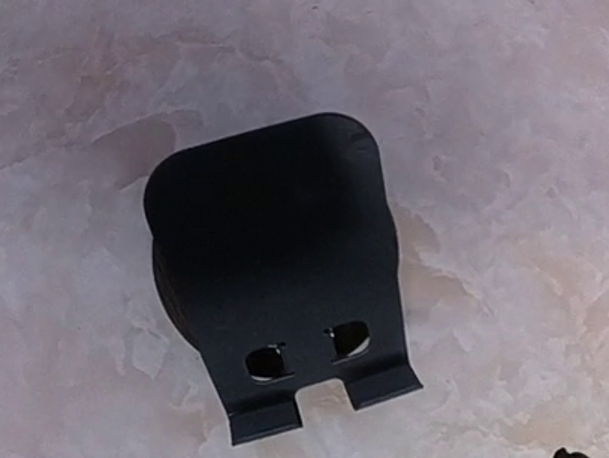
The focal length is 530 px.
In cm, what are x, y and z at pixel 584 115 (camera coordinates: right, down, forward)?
(13.4, -5.5, 22.6)

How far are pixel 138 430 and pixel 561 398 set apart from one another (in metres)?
0.178

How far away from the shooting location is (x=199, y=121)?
0.209 meters

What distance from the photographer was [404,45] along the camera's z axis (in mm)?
222

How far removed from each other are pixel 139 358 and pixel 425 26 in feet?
0.616

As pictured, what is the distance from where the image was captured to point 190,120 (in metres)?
0.209

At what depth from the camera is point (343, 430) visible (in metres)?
0.196

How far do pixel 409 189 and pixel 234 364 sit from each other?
9.9 cm

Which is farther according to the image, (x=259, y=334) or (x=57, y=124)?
(x=57, y=124)

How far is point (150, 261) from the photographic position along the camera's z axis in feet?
0.653

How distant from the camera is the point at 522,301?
8.26 inches

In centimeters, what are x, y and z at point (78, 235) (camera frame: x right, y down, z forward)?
(-9.0, 0.3, 19.8)

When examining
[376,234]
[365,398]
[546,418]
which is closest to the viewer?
[376,234]

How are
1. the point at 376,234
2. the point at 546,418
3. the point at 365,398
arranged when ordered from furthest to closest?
the point at 546,418, the point at 365,398, the point at 376,234

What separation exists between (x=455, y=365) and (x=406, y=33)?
145 mm

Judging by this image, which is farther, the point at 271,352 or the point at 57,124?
the point at 57,124

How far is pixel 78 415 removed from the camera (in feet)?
0.614

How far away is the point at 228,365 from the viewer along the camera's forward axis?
169 millimetres

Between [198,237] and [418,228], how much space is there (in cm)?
10.1

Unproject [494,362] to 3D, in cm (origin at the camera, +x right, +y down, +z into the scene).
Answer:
(7.8, 5.5, 20.5)

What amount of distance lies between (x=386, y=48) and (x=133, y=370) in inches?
6.70

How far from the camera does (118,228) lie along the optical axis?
0.200m
